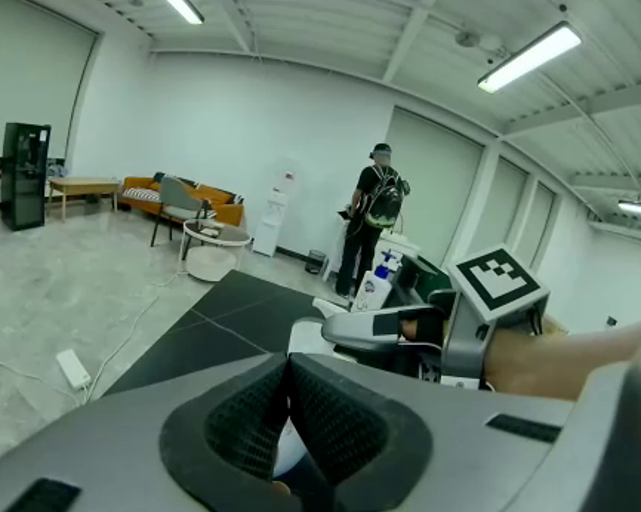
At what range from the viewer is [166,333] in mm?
275

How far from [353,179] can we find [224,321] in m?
3.09

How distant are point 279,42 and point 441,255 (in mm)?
4103

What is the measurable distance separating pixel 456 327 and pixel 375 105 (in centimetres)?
354.6

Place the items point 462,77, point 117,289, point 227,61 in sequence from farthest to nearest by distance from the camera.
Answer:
point 227,61
point 462,77
point 117,289

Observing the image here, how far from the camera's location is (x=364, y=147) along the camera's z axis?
3002mm

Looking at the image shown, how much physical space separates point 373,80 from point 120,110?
3.92 meters

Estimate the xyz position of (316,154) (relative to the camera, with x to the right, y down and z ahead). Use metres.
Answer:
(-0.038, -1.437, 3.014)

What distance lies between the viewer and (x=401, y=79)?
8.551 feet

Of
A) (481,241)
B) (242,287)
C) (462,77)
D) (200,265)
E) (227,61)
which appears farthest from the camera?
(481,241)

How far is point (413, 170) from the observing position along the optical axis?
3.18 metres

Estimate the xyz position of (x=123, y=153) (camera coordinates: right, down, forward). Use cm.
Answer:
(-337.4, -180.3, 279.0)

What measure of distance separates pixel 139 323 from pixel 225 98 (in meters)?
3.26

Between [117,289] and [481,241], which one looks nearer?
[117,289]

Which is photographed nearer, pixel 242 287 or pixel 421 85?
pixel 242 287

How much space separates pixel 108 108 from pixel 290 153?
2.99 meters

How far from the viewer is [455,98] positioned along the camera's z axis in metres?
2.67

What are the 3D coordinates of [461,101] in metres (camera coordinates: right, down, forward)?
(2.137, -2.212, 2.682)

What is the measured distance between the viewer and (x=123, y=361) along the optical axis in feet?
2.75

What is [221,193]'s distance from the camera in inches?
116.56

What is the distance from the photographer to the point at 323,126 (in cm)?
291.1

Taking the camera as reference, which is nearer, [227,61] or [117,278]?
[117,278]

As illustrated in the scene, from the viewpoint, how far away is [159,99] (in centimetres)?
262.3
